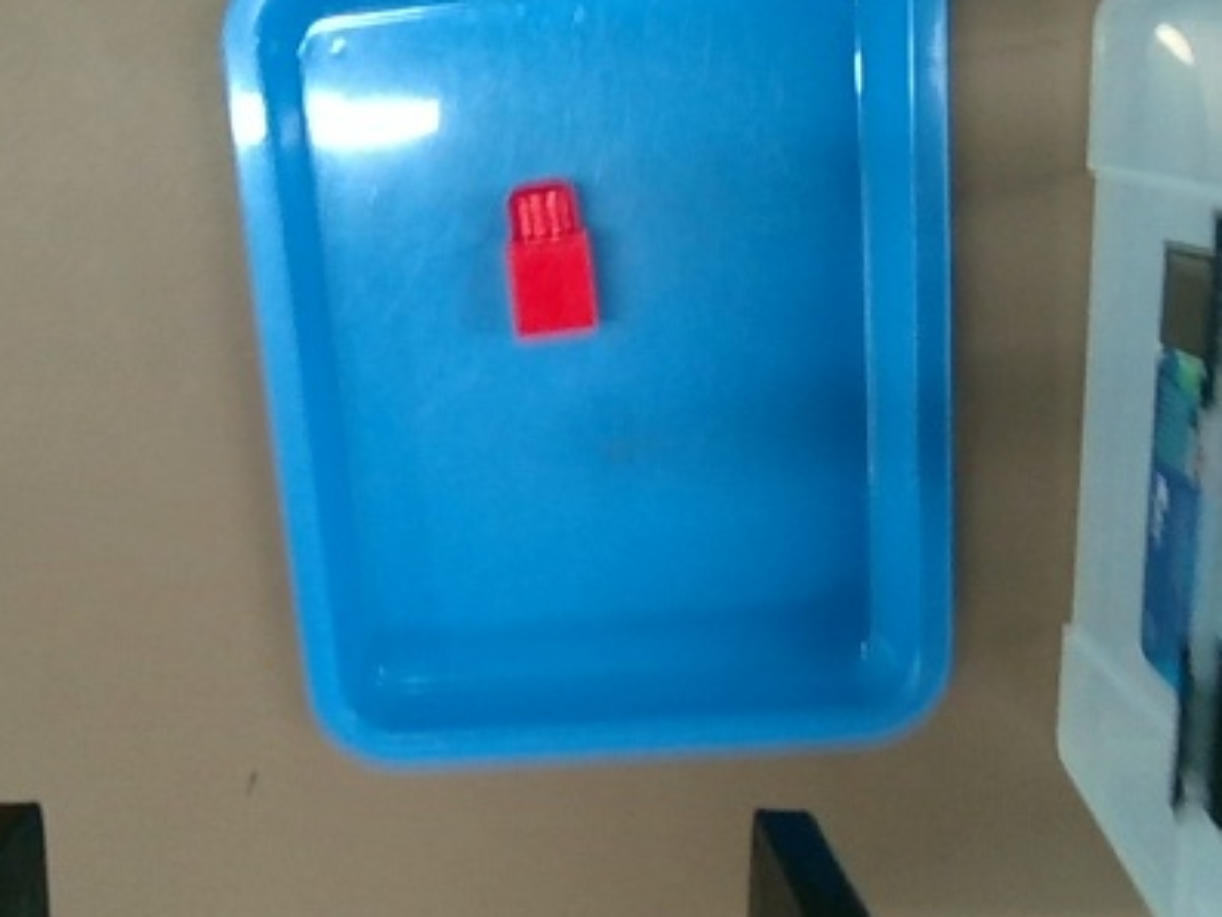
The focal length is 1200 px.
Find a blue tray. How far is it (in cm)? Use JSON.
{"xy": [652, 535], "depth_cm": 50.8}
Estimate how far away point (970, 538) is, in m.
0.50
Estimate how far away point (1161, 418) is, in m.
0.39
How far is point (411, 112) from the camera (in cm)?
47.4
